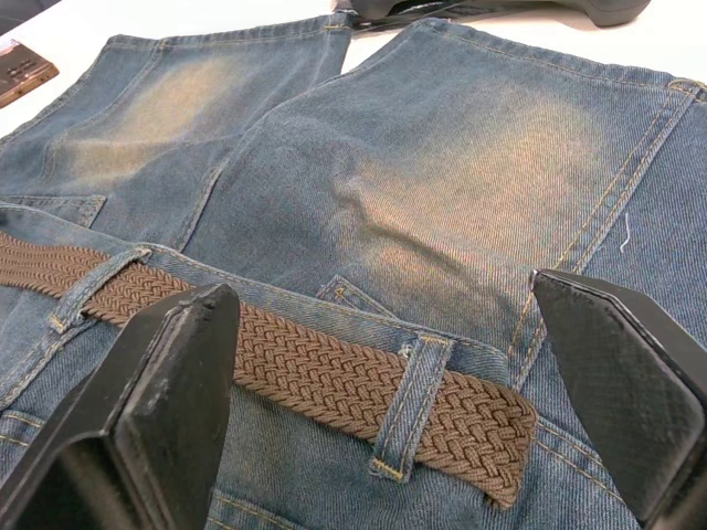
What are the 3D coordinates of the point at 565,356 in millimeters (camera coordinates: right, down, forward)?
(44, 19, 89)

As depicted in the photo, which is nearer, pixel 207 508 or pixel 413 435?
pixel 207 508

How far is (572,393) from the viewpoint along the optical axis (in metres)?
0.086

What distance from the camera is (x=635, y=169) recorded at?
0.628 feet

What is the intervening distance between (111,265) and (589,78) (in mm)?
264

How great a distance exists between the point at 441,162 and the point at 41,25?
581mm

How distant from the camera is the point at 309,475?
0.125m

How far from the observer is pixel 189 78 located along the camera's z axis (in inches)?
13.88

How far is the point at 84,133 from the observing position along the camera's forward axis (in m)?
0.334

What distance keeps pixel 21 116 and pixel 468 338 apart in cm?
46.0

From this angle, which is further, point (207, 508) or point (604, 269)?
point (604, 269)

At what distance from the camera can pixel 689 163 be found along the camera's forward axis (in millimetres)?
187

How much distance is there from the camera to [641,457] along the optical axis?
0.217 feet

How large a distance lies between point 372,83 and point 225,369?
9.61 inches

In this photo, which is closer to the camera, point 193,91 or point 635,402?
point 635,402

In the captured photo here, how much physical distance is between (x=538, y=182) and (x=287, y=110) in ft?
0.510

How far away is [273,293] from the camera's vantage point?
0.590 ft

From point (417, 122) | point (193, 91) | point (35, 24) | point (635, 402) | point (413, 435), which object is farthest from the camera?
point (35, 24)

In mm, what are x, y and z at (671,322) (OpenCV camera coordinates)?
(51, 10, 68)

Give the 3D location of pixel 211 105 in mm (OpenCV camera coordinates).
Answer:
(-104, -115, 318)

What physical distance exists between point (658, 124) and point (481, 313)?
5.45 inches

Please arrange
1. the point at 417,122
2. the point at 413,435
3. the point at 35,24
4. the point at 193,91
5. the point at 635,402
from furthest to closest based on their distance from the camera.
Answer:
the point at 35,24, the point at 193,91, the point at 417,122, the point at 413,435, the point at 635,402

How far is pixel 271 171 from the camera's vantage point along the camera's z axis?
235mm
